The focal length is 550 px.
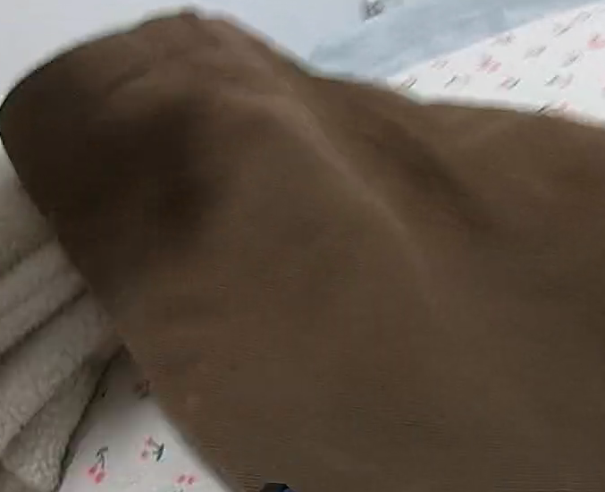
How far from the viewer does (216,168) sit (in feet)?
0.605

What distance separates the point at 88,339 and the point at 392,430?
5.31 inches

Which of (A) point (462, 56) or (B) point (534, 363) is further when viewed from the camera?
(A) point (462, 56)

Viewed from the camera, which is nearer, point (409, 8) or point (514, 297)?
point (514, 297)

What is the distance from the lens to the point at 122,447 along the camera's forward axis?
200 millimetres

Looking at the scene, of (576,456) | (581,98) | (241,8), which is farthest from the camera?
(241,8)

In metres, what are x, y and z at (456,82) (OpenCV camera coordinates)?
(0.085, -0.099, 0.307)

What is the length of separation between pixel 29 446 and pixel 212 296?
4.19 inches

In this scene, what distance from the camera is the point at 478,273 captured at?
0.159m

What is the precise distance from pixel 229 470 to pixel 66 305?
10.2 cm

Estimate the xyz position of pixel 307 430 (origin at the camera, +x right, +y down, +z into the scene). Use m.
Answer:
(0.000, 0.049, 0.144)

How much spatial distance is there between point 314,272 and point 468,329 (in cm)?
5.0

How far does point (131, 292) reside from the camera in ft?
0.603

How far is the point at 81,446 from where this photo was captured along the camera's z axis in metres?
0.211

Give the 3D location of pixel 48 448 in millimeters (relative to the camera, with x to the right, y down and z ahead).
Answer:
(-110, 75, 200)

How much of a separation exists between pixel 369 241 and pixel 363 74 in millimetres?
223

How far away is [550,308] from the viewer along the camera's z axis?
14.3 centimetres

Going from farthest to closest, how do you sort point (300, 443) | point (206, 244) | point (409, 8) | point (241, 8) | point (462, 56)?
point (241, 8)
point (409, 8)
point (462, 56)
point (206, 244)
point (300, 443)

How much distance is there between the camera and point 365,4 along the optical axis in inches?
41.70

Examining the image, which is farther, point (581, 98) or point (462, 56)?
point (462, 56)

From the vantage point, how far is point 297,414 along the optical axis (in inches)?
5.80

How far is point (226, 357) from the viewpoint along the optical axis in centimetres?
16.6

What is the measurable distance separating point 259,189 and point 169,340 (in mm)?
56
